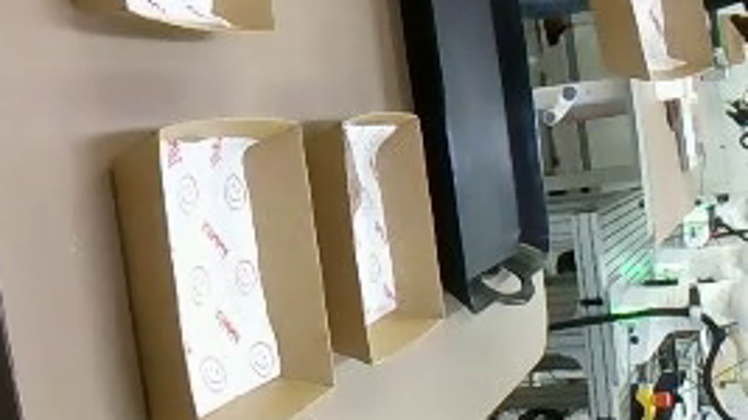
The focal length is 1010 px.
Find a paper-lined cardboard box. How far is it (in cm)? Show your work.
Position in the image: (410, 303)
Edge pixels: (360, 117), (392, 350)
Span in pixels = sqrt((392 - 360)^2 + (350 - 117)^2) = 235 px
Actual span: about 14.9 cm
Distance = focal length * actual span / span in pixels = 1010 * 14.9 / 235 = 64.0 cm
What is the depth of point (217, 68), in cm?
50.6
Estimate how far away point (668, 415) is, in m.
2.879
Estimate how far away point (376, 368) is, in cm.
66.1
